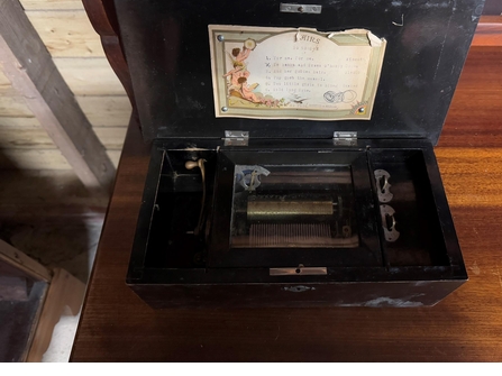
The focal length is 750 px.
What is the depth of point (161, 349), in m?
0.886
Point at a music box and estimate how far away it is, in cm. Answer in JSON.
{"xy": [293, 139], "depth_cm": 94.6}
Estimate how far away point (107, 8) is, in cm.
92.6
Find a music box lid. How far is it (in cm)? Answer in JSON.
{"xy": [293, 57], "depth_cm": 87.7}
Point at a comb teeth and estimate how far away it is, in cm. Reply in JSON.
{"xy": [289, 235], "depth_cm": 91.0}
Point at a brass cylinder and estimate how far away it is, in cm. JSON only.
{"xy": [288, 209], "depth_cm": 93.8}
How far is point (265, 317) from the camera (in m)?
0.903
